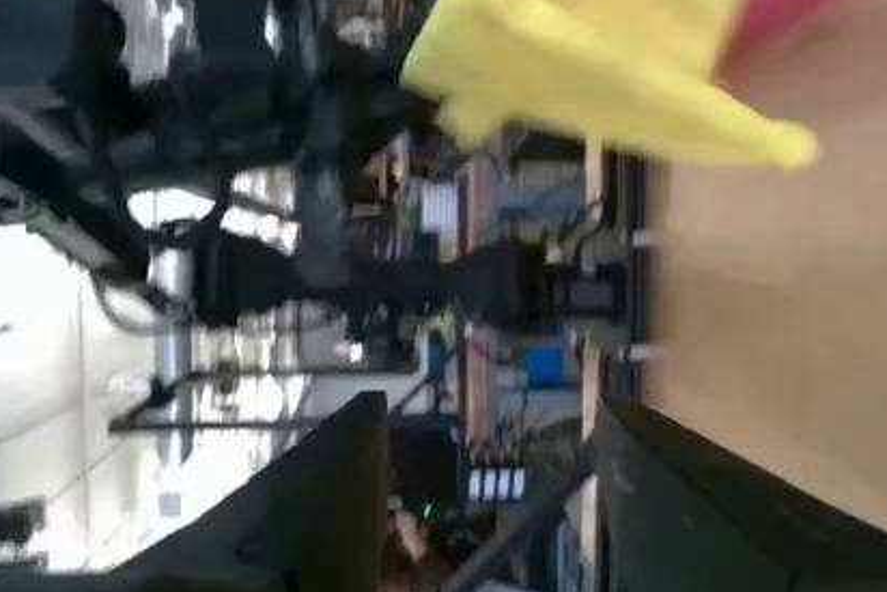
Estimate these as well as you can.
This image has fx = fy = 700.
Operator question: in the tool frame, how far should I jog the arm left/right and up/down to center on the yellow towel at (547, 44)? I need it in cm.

Shift 3.6 centimetres right and 5.2 centimetres up.

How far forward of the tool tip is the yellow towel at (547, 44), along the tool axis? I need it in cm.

The yellow towel at (547, 44): 20.6 centimetres.

